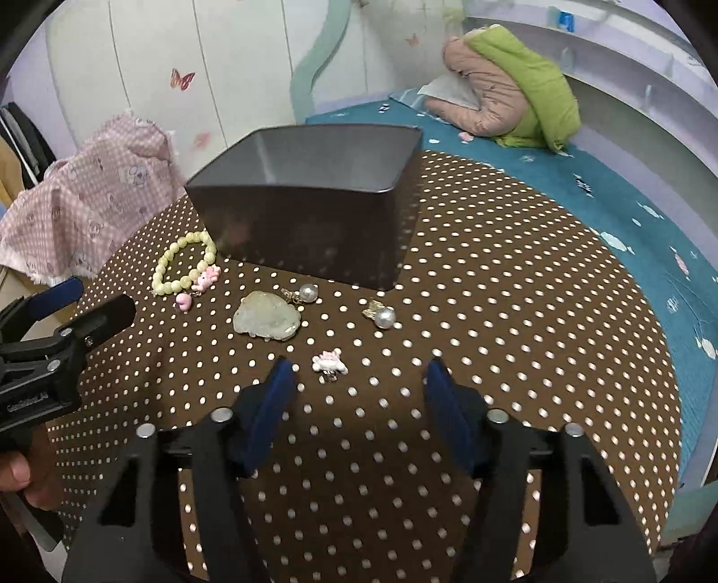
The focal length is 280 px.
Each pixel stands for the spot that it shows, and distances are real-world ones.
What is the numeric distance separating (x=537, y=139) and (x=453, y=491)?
129.1 centimetres

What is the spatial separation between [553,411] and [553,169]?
42.50 inches

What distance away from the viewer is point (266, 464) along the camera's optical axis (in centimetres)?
10.9

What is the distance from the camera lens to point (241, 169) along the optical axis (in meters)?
0.174

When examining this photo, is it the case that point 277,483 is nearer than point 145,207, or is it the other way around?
point 277,483

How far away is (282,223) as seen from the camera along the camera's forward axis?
0.147m

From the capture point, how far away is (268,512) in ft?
0.305

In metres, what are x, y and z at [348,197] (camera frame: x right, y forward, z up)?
(-0.005, 0.119, 0.042)

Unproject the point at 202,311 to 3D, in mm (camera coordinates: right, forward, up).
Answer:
(-108, 170, -14)

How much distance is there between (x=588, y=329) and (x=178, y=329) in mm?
273

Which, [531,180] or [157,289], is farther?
[531,180]

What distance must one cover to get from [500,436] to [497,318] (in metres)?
0.097

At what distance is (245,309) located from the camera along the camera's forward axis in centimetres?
15.6

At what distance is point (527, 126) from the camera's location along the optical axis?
809 mm

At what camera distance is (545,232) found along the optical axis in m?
0.186

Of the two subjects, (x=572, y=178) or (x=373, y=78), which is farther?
(x=373, y=78)

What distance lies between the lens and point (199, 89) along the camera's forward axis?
2.788ft
